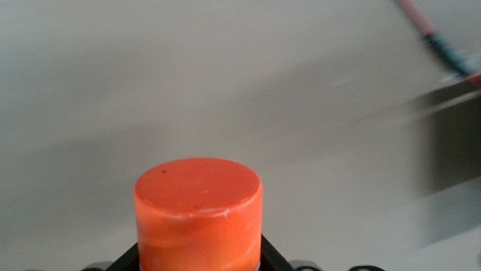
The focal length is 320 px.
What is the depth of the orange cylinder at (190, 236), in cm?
10.8
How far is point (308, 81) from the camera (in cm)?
26.4
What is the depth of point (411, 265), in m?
0.368
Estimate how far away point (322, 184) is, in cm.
30.3
